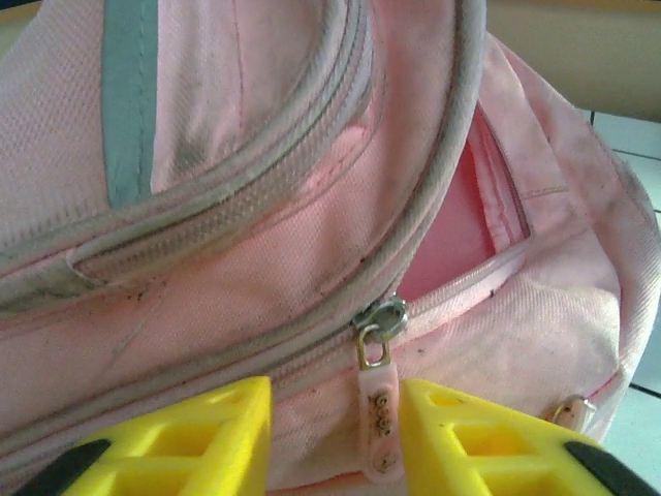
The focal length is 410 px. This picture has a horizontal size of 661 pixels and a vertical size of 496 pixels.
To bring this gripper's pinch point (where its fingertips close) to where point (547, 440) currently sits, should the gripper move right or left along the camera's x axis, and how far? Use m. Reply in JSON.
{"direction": "right", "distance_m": 0.034}

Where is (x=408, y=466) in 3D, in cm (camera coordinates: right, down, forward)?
(1.7, 4.5, 8.5)

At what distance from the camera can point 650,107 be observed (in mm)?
521

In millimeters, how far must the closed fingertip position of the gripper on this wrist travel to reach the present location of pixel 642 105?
630

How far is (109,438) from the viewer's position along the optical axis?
0.208ft

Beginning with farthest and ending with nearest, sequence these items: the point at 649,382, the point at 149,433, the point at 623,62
the point at 623,62, the point at 649,382, the point at 149,433

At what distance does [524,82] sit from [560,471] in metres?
0.202

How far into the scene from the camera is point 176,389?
9.3cm

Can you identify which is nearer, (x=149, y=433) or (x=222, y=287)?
(x=149, y=433)

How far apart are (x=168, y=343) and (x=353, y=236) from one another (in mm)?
49

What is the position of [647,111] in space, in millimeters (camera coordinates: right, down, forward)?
(413, -180, 524)

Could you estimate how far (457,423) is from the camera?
0.070 m

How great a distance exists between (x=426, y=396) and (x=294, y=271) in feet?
0.124

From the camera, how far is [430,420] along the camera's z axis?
0.072 meters

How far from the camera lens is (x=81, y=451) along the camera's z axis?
2.34 inches

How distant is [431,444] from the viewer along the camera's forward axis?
6.9 cm

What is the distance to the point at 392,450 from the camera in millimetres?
99

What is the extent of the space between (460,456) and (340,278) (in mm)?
44

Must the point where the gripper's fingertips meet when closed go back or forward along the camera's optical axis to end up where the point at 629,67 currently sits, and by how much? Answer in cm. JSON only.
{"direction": "forward", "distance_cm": 41.5}

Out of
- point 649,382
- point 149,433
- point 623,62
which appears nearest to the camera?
point 149,433

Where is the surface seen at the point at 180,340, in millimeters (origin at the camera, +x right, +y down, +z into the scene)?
(-34, 21, 93)

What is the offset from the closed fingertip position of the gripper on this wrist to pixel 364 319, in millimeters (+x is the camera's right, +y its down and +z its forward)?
(7, -18, 0)

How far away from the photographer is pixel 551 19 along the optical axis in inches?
20.39

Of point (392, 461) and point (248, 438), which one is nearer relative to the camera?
point (248, 438)

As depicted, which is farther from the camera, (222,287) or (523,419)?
(222,287)

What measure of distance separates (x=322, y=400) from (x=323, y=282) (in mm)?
30
